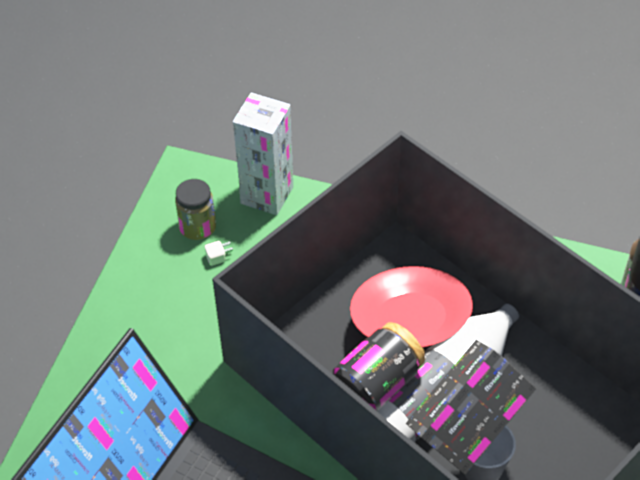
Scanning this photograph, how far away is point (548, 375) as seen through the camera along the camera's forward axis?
1.98m

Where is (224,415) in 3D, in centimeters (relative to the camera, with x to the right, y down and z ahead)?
(-14.5, 26.7, 194.5)

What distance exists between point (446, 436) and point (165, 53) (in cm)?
181.4

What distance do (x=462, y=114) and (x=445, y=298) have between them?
3.991ft

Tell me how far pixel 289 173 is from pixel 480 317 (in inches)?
17.05

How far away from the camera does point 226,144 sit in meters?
3.10

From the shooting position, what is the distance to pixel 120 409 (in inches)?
71.02

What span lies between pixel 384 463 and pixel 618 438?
1.265ft

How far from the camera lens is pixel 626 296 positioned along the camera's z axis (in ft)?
5.95

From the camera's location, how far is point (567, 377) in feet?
6.48

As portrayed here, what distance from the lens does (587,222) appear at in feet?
9.64

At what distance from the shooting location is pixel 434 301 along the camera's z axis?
201.4 cm

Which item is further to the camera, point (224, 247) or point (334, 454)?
point (224, 247)

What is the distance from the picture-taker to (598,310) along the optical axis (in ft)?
6.18

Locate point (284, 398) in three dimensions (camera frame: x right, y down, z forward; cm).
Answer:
(-5.3, 23.6, 190.2)

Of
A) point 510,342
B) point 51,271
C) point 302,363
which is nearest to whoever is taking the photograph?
point 302,363
